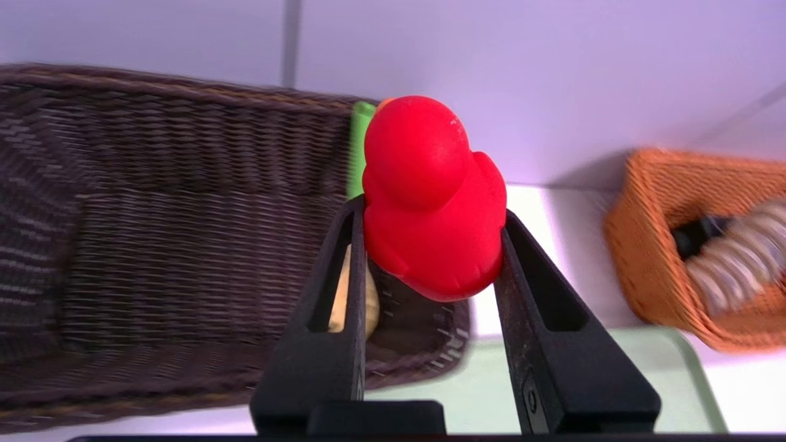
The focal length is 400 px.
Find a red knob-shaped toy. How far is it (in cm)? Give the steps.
Pixel: (430, 196)
Edge pixels: (434, 99), (434, 300)
Apparent size = 300 - 99 = 201 px
Real size ~ 5.1 cm
Distance from the camera = focal length * real size / apparent size = 400 * 5.1 / 201 = 10.1 cm
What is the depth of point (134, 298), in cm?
28.3
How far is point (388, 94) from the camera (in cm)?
30.1
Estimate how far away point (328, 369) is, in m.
0.067
